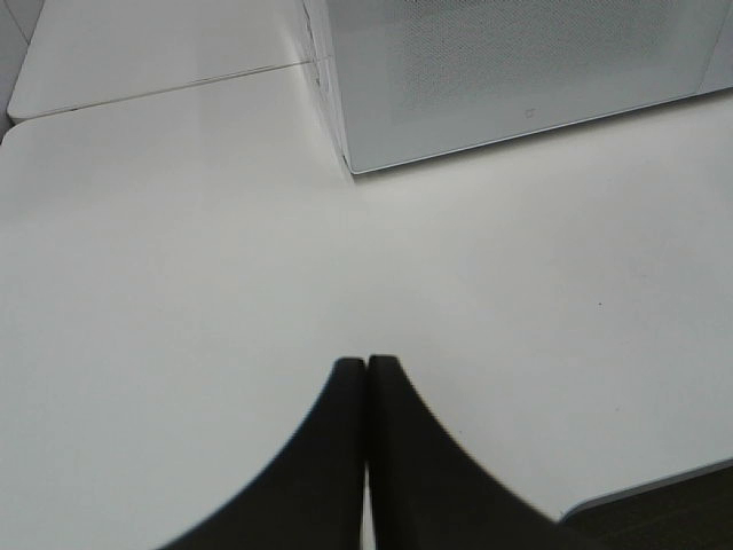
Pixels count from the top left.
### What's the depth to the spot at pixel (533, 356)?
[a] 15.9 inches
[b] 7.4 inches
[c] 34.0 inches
[a]

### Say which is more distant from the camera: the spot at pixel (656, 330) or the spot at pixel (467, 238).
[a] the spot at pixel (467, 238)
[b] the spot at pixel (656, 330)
[a]

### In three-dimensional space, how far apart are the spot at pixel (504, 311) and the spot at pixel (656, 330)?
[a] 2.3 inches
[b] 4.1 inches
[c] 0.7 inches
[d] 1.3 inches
[b]

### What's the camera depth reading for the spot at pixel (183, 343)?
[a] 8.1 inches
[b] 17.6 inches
[b]

